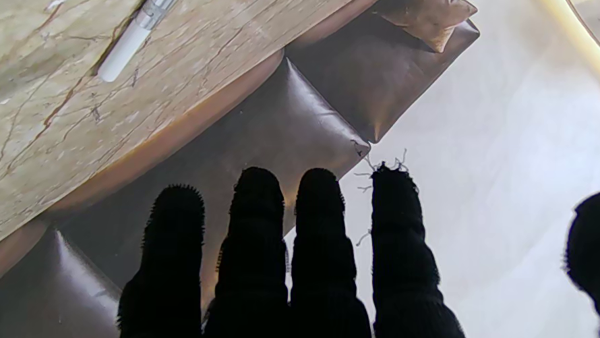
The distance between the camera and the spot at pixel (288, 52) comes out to 0.606 m.
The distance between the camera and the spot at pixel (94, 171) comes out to 0.437 m.
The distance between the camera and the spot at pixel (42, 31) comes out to 0.177 m.
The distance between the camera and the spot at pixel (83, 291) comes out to 0.418 m.
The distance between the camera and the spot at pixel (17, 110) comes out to 0.218 m.
